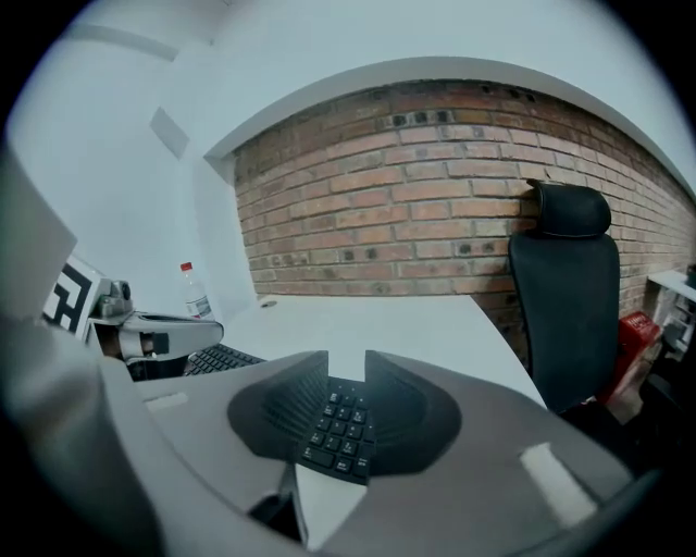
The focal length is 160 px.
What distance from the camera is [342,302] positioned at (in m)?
0.552

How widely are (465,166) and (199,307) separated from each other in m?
0.841

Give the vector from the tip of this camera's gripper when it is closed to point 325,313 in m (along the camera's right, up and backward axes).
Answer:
(-0.062, -0.065, -0.380)

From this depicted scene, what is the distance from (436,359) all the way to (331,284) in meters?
0.427

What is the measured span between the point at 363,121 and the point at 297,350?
26.70 inches

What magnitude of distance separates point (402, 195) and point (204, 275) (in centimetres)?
78.4

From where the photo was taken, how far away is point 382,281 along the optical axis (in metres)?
0.538

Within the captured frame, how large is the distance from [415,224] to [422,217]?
1.17 inches

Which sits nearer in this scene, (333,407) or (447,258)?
(333,407)

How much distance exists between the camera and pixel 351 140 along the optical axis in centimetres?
44.2

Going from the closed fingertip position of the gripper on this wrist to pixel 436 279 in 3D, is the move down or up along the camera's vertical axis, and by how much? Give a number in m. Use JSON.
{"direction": "up", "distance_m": 0.040}

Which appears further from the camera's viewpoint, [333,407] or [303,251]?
[303,251]

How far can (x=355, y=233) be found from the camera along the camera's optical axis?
525 millimetres

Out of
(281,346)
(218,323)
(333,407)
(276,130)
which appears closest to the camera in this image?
(218,323)

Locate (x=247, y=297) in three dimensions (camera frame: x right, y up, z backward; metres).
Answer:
(-0.481, -0.109, -0.710)

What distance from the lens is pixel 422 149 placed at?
39.2cm

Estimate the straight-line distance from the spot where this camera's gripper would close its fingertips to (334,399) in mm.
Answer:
137

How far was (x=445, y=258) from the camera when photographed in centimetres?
45.7

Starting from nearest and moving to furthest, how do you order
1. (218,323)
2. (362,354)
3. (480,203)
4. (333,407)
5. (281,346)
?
(218,323), (333,407), (362,354), (281,346), (480,203)

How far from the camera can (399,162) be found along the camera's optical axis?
42.3 centimetres

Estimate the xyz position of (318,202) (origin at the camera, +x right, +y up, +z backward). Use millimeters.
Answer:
(-104, 247, -535)

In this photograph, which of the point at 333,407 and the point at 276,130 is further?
the point at 276,130

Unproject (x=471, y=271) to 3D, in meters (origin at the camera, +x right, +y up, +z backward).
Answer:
(0.379, 0.010, -0.439)

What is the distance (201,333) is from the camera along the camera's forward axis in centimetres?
12.5

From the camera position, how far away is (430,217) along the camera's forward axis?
441 millimetres

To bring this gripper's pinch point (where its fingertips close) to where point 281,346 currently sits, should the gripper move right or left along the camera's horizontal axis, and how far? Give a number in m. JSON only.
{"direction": "left", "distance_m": 0.149}

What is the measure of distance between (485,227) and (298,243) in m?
0.628
